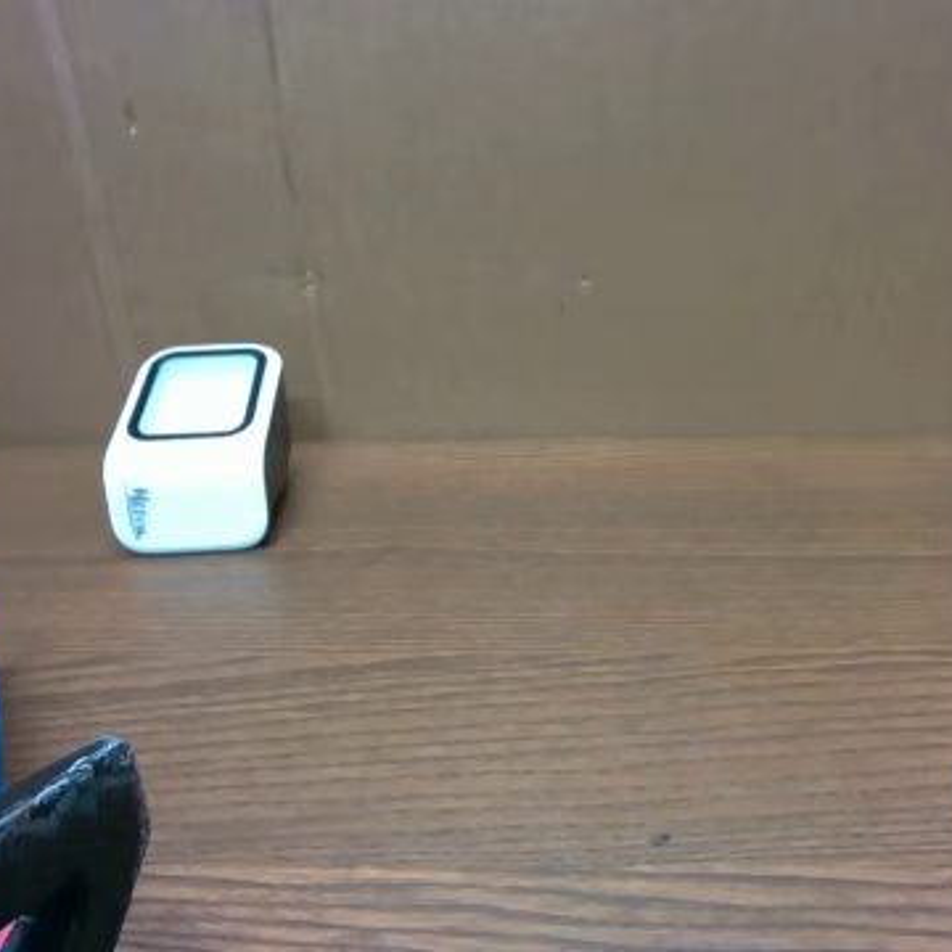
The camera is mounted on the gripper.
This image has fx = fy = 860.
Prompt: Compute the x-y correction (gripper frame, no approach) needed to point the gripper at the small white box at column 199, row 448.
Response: 8 inches left, then 5 inches down.

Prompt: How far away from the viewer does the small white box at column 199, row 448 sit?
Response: 19 inches.

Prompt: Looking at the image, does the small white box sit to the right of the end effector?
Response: No.

